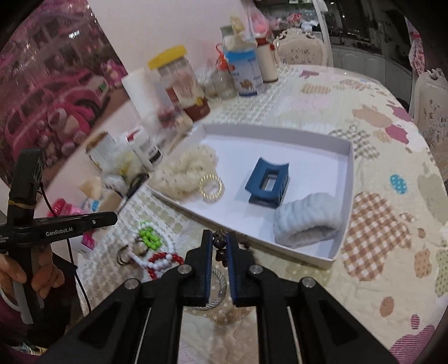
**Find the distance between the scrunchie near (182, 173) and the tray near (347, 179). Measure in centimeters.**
27.2

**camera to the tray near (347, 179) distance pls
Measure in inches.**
8.0

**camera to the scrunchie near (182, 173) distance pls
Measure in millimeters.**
291

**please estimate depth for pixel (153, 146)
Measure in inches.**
15.1

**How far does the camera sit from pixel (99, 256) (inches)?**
11.2

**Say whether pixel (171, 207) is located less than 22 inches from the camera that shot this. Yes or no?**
yes

